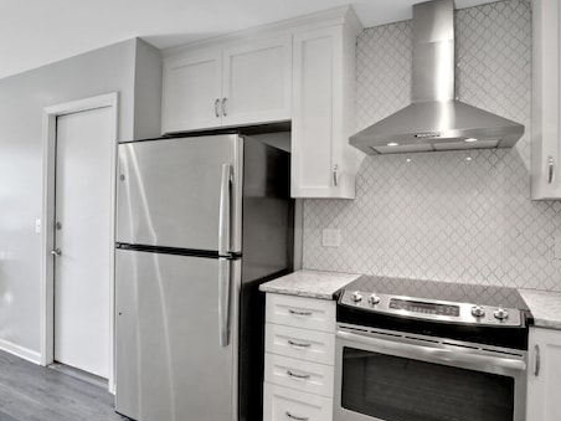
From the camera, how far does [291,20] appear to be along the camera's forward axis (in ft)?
8.36

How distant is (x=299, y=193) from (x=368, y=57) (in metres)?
1.04

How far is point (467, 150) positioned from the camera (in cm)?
251

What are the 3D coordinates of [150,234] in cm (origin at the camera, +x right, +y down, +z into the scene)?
(-80, 14, 237)

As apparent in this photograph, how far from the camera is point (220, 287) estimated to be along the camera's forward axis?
2.16m

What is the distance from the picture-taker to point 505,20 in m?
2.41

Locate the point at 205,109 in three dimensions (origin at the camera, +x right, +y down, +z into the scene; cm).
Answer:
(-55, -73, 284)

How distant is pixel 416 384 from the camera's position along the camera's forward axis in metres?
1.98

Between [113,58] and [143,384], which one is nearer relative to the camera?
[143,384]

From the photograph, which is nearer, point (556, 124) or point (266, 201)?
point (556, 124)

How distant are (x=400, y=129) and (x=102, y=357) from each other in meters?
2.73

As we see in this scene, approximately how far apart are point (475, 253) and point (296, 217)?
115 centimetres

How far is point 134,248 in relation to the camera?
2.42 meters

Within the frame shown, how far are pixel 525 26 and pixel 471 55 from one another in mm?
286

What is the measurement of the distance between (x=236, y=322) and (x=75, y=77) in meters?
2.37

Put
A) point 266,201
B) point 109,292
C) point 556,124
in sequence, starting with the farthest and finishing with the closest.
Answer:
point 109,292, point 266,201, point 556,124

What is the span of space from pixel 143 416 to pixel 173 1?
2.52 m

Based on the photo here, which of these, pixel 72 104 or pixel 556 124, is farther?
pixel 72 104

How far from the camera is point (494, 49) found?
2440mm

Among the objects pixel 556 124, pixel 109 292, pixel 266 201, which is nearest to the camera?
pixel 556 124

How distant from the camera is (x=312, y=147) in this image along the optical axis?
2.54 m

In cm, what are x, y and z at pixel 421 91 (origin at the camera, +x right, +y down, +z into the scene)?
(82, -71, 244)

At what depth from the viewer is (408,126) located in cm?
222
